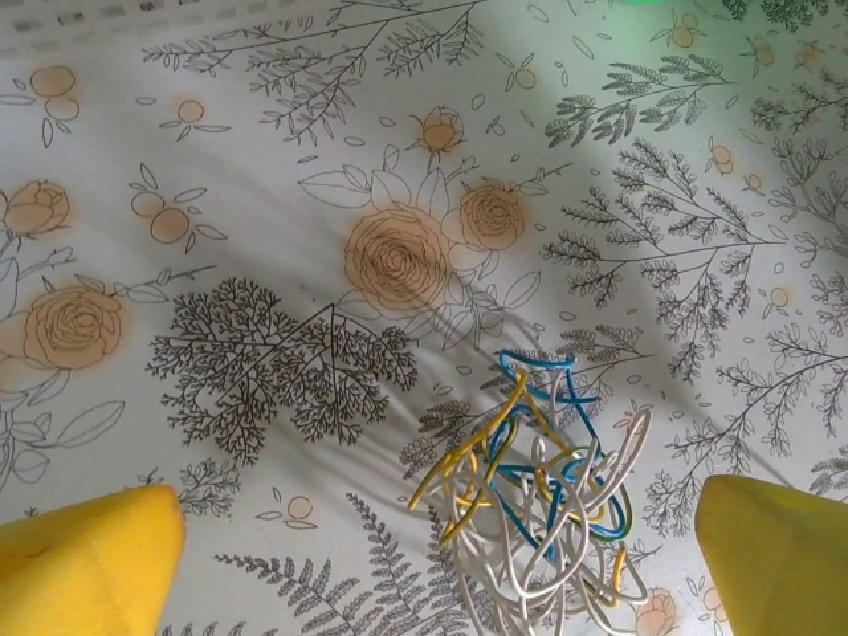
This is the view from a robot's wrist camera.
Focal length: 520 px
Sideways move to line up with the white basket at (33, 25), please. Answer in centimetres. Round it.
13 to the left
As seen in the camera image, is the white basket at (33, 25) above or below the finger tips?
above
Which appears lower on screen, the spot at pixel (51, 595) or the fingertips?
the spot at pixel (51, 595)
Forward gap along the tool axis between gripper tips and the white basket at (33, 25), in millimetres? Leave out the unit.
120
